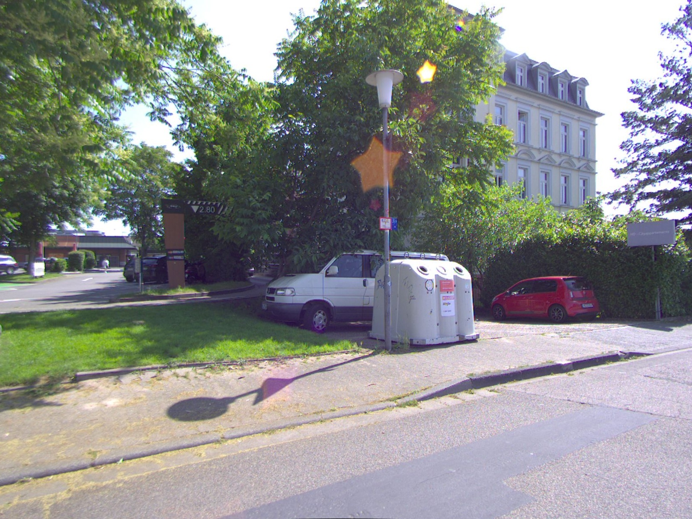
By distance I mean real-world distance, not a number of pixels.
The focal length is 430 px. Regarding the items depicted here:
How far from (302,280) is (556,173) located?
1083 inches

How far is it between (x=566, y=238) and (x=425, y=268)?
10.0m

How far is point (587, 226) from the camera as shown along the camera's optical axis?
15089mm

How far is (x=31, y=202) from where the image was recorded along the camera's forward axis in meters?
29.5

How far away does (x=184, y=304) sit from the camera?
9732mm

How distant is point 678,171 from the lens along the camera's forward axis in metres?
21.8

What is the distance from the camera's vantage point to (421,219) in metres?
18.9

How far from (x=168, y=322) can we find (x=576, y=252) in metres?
13.6

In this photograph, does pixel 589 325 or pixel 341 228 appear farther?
pixel 589 325

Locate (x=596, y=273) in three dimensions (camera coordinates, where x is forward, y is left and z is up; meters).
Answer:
(14.31, -8.42, -0.46)

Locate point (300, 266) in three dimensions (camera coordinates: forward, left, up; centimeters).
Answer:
(953, 102, -14)

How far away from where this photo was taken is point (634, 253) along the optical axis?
44.5 ft

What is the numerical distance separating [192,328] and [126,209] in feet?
177

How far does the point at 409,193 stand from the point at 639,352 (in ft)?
19.1

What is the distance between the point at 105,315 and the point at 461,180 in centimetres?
1201

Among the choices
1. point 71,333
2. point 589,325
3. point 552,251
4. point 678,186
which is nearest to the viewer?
point 71,333

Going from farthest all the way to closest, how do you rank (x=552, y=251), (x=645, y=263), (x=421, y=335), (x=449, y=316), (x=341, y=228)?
1. (x=552, y=251)
2. (x=645, y=263)
3. (x=341, y=228)
4. (x=449, y=316)
5. (x=421, y=335)

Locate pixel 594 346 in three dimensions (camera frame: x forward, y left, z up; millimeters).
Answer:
(7655, -4476, -1510)

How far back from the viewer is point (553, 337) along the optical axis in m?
8.60

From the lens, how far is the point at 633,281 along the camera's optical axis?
13457mm

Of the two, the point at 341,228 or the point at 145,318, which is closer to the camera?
the point at 145,318

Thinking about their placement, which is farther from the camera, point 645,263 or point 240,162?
point 645,263

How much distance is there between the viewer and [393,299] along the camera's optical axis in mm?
7966
